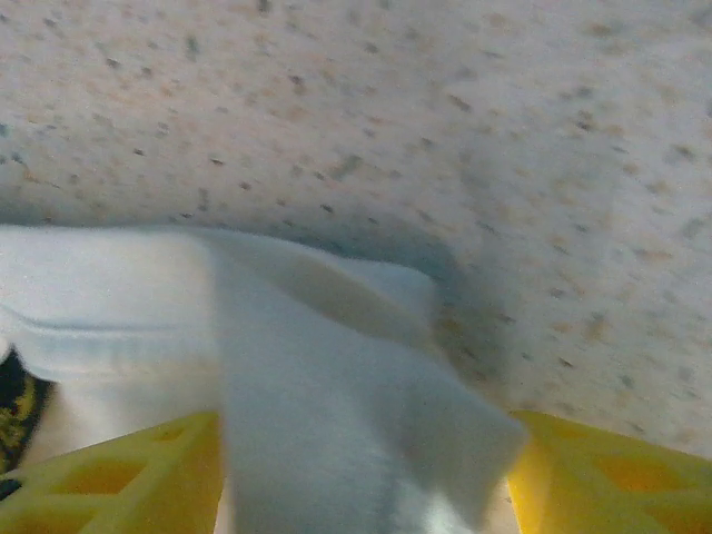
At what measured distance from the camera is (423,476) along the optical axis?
0.093 meters

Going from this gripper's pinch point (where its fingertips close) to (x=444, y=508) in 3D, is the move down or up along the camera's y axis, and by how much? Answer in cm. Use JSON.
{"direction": "down", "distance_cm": 1.8}

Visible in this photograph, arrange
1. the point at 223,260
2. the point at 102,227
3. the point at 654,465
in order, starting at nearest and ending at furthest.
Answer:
the point at 654,465 → the point at 223,260 → the point at 102,227

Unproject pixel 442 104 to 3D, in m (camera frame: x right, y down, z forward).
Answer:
(0.016, -0.032, 0.083)

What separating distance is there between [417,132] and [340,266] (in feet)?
0.100

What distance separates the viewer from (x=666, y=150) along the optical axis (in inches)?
2.86

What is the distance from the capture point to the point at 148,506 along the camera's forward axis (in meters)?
0.062

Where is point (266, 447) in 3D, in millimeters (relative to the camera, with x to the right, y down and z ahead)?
(-20, 38, 94)

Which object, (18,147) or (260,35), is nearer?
(260,35)

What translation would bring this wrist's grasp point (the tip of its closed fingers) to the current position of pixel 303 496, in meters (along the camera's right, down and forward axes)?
(-0.013, 0.015, 0.003)

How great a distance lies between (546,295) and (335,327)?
4.2cm

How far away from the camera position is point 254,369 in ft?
0.295

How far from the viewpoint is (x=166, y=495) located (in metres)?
0.067

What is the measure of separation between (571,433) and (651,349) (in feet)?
0.072

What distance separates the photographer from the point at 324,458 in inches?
3.66

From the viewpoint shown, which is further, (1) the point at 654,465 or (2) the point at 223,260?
(2) the point at 223,260

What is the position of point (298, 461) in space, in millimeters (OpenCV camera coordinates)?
(-13, 41, 93)

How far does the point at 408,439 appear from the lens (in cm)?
9.1

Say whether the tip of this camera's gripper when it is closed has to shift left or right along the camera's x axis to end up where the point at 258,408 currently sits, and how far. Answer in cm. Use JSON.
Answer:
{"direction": "left", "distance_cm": 2.2}

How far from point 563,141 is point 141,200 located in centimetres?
10.1

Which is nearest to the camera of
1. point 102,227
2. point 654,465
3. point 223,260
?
point 654,465

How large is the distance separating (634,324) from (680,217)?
0.067ft

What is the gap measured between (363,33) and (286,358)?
2.62 inches

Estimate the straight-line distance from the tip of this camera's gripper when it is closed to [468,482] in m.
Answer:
0.025

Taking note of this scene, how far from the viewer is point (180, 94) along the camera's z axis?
103mm

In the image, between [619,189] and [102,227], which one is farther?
[102,227]

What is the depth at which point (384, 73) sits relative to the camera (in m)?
0.086
